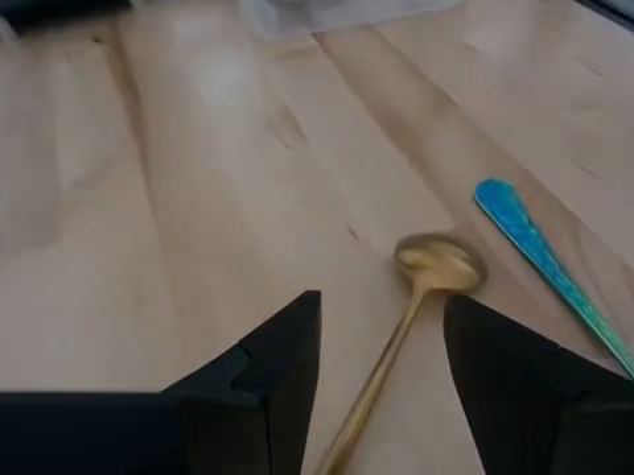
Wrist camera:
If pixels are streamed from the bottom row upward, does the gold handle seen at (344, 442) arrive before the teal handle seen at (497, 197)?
Yes
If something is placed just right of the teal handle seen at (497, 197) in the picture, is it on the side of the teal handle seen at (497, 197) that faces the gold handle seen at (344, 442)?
No
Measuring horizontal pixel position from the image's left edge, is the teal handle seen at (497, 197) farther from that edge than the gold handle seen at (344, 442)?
Yes
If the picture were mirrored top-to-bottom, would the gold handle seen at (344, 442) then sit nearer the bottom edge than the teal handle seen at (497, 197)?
No
